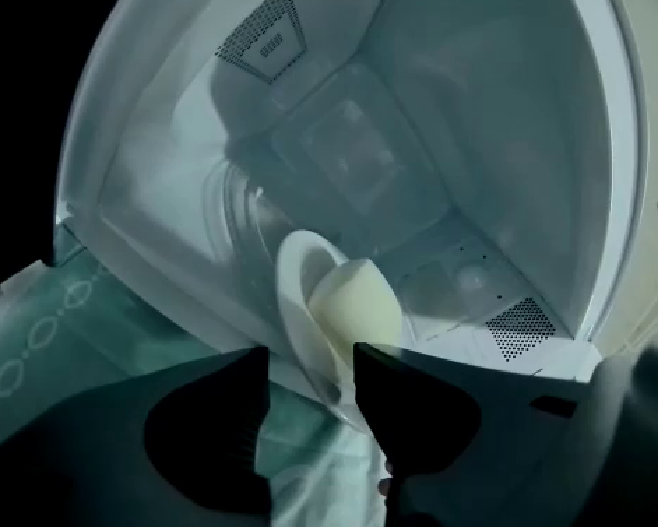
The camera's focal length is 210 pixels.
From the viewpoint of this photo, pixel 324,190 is 29.3 centimeters away.
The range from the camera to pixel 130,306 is 8.5 centimeters.
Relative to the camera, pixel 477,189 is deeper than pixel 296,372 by 9.7 centimeters.
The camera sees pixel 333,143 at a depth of 26.3 centimeters.
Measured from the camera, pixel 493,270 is 21.9 centimeters away.
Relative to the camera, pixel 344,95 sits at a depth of 22.5 centimeters.
